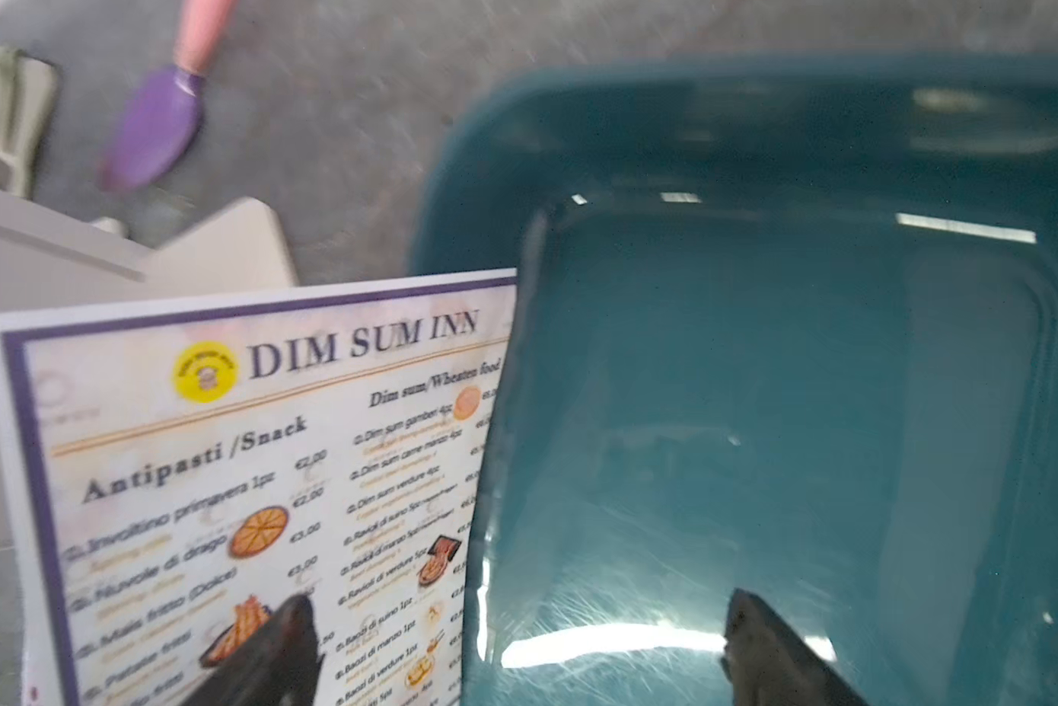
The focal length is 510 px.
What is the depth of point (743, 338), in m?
0.20
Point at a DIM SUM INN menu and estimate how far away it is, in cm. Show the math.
Position in the image: (256, 496)
Edges: (19, 574), (467, 534)
Size in pixels = sqrt((467 - 19)^2 + (574 - 534)^2) = 450 px
Real size ≈ 13.0 cm
Depth = focal length * real size / size in pixels = 510 * 13.0 / 450 = 14.7 cm
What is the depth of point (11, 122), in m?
0.44
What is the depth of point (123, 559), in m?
0.11
